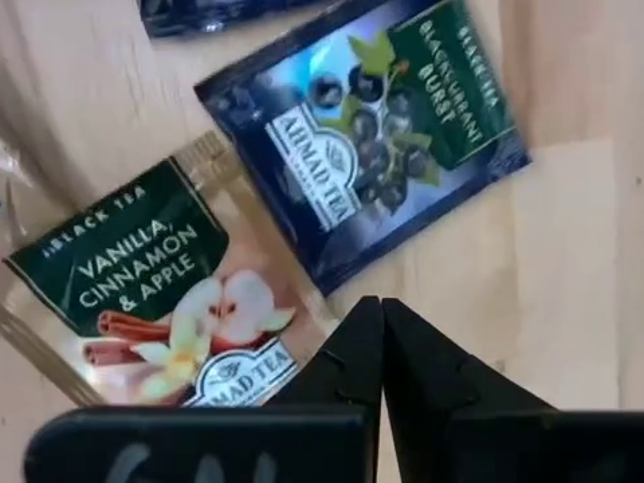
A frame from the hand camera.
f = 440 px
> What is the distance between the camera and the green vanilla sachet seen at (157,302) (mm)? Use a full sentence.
In this image, the depth of the green vanilla sachet seen at (157,302) is roughly 112 mm.
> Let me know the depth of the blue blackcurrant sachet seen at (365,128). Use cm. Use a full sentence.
In camera coordinates, the blue blackcurrant sachet seen at (365,128) has a depth of 12.0 cm.
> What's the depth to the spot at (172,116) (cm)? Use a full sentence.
From where the picture was taken, the spot at (172,116) is about 11.0 cm away.
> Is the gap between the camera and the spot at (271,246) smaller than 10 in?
yes
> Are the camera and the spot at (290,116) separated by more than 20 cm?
no
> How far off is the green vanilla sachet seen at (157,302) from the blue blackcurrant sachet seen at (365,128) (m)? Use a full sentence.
Measured in 3D, the distance from the blue blackcurrant sachet seen at (365,128) to the green vanilla sachet seen at (157,302) is 0.071 m.
